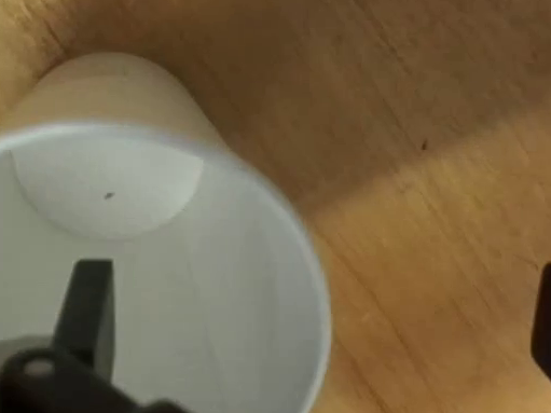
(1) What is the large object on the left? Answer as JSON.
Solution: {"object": "white cup"}
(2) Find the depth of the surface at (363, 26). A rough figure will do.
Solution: Somewhere near 24cm.
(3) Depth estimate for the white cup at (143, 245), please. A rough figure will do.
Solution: I'd estimate 25cm.
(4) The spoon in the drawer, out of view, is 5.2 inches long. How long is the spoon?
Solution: The spoon is 5.2 inches long.
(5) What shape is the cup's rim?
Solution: The cup's rim is round.
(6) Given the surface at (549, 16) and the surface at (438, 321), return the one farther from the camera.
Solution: It would be the surface at (438, 321).
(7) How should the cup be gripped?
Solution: Grip it gently by the wall or rim so it isn't crushed.
